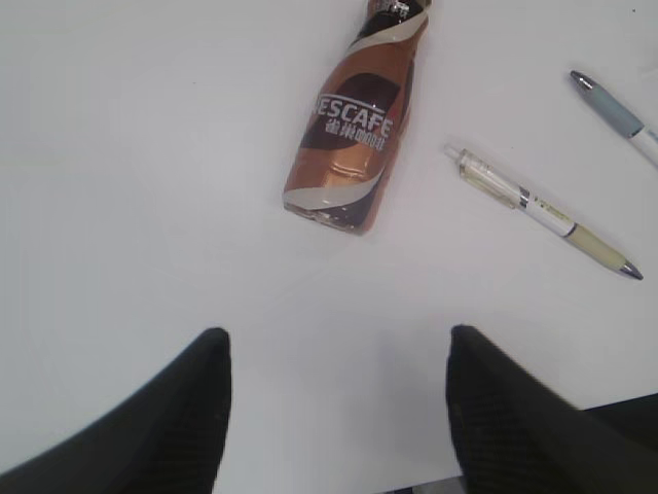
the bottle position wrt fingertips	Right: 11 mm, up: 24 mm and forward: 184 mm
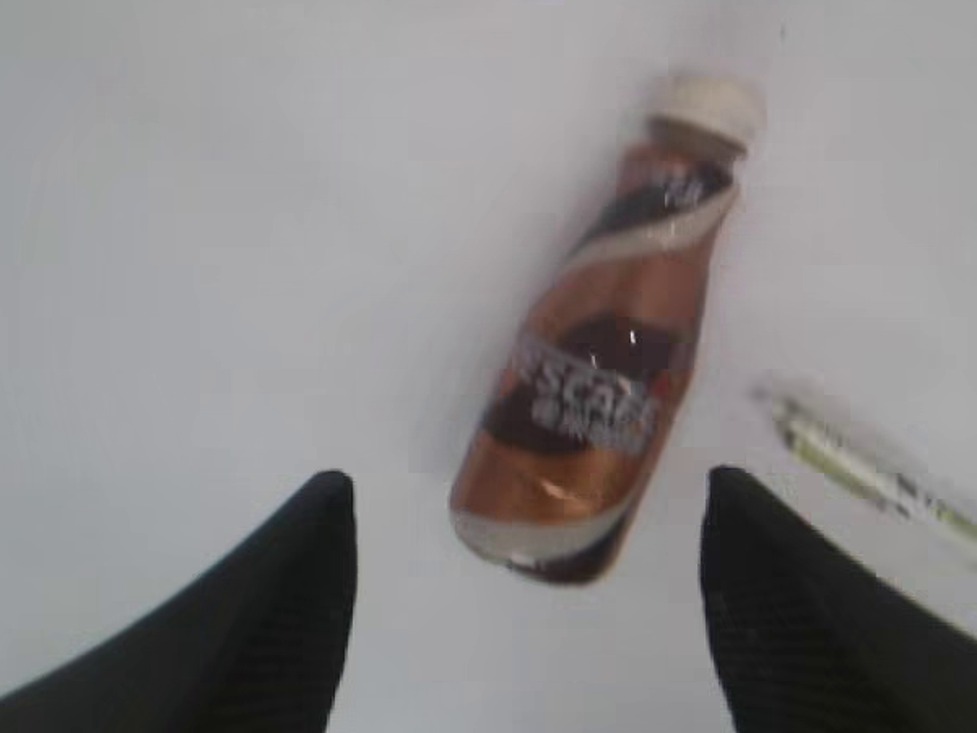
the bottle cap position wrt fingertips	Right: 59 mm, up: 45 mm and forward: 142 mm
